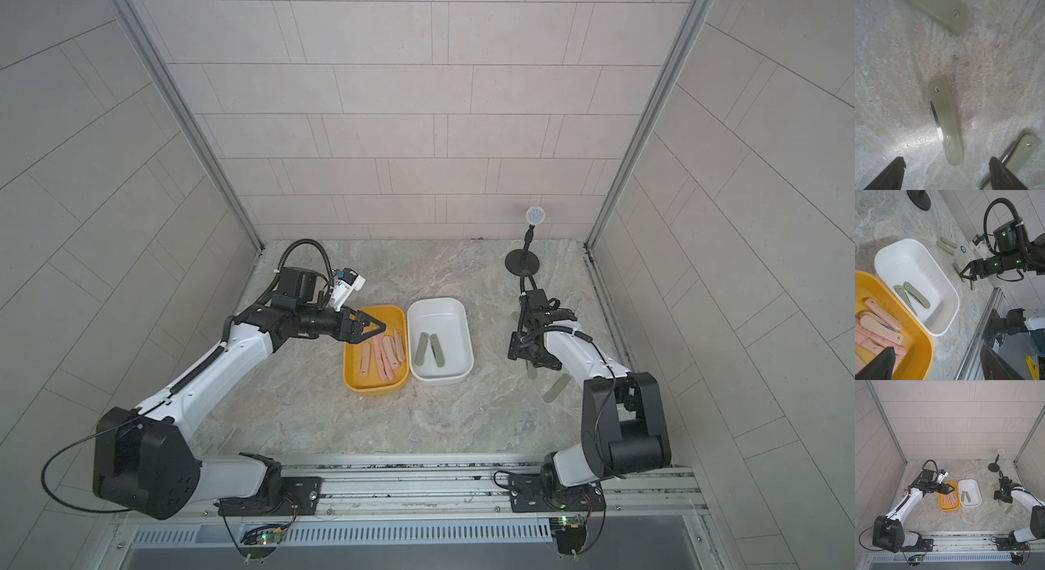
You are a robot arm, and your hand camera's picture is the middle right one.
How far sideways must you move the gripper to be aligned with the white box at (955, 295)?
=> 5.0 cm right
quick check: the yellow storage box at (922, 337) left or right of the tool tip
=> left
